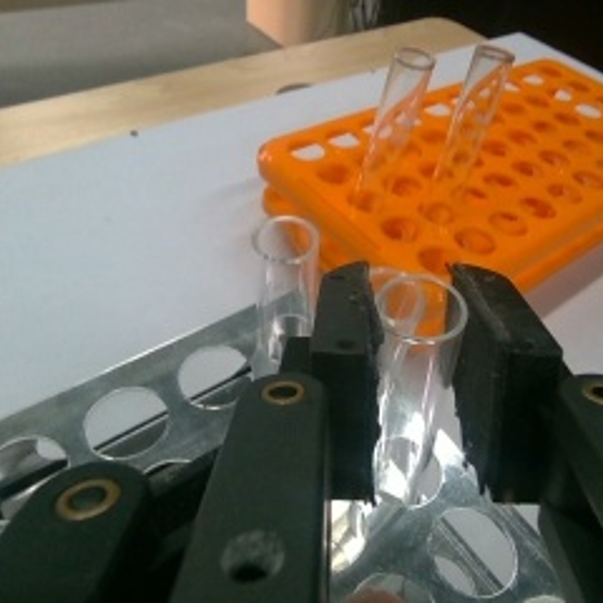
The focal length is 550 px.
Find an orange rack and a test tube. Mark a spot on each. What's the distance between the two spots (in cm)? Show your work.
Orange rack: at (586, 154), depth ≈ 29.7 cm
Test tube: at (410, 69), depth ≈ 18.7 cm
Offset across the image ≈ 10.8 cm
Depth offset = 29.7 - 18.7 = 11.0 cm
Distance = √(offset across the image² + depth offset²) = √(10.8² + 11.0²) = 15.4 cm
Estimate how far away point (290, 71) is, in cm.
46.5
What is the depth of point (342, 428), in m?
0.084
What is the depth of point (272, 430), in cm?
6.7
